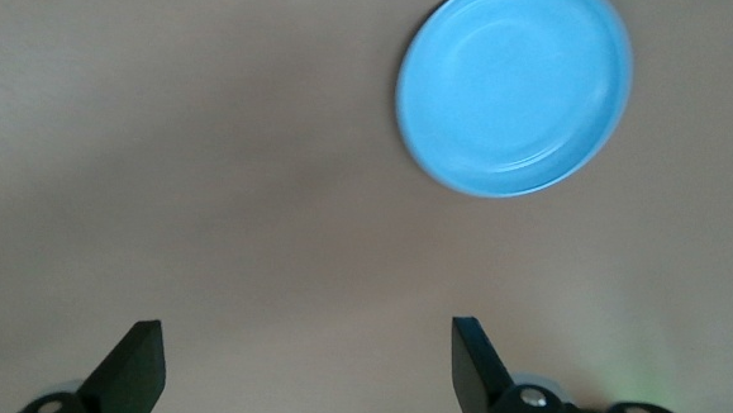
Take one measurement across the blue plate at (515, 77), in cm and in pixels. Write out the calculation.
Actual size: about 19.9 cm
Edges: (398, 82), (629, 82)
Size in pixels = 629 - 398 = 231 px
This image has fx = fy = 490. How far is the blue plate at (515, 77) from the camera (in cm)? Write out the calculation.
Distance from the camera = focal length * actual size / size in pixels = 490 * 19.9 / 231 = 42.2 cm
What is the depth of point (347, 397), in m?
0.574
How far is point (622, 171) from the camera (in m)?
0.477
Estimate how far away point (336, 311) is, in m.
0.528
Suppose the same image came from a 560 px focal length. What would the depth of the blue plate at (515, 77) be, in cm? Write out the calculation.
Distance from the camera = focal length * actual size / size in pixels = 560 * 19.9 / 231 = 48.2 cm
